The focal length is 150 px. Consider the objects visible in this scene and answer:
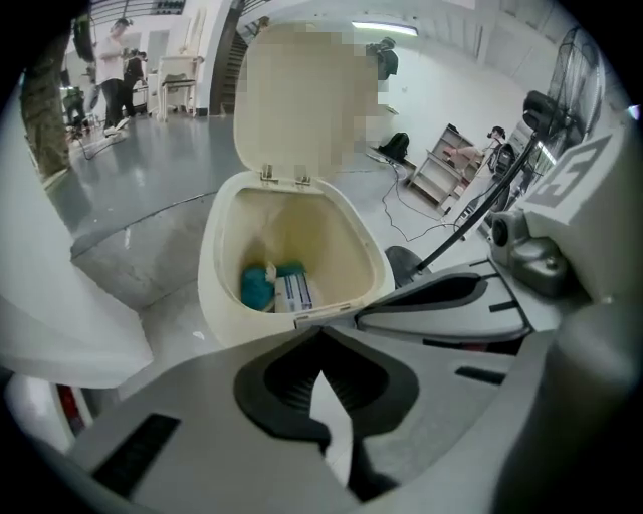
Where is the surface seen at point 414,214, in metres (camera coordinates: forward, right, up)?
(1.497, 1.060, 0.422)

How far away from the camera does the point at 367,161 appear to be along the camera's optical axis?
115.4 cm

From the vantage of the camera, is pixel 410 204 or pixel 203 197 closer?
pixel 203 197

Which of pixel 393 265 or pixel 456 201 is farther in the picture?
pixel 456 201

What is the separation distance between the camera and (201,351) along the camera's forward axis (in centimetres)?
32.7

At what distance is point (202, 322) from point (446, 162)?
335.5 cm

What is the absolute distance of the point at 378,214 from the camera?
46.37 inches

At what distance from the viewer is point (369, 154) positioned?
1.49m

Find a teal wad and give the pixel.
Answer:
[258,287]

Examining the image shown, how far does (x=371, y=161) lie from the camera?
4.044 feet

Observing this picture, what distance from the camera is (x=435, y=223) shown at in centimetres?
157.8

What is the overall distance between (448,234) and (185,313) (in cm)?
236.1

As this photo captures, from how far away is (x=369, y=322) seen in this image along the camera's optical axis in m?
0.10

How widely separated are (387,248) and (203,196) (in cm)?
95.2

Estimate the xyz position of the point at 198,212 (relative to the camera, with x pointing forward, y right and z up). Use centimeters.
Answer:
(30.6, -29.9, 9.8)

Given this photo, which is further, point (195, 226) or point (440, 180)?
point (440, 180)

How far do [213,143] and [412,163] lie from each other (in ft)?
9.93

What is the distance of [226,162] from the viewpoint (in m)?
0.45
